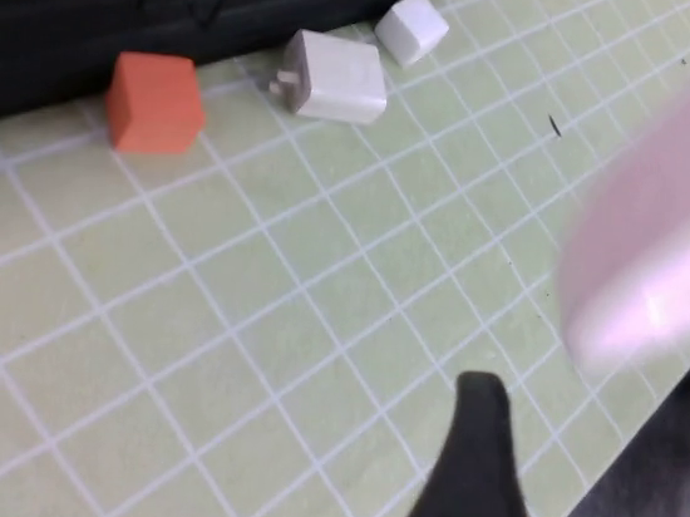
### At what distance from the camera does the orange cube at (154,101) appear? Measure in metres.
About 0.368 m.

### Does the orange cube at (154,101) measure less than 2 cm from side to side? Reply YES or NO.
NO.

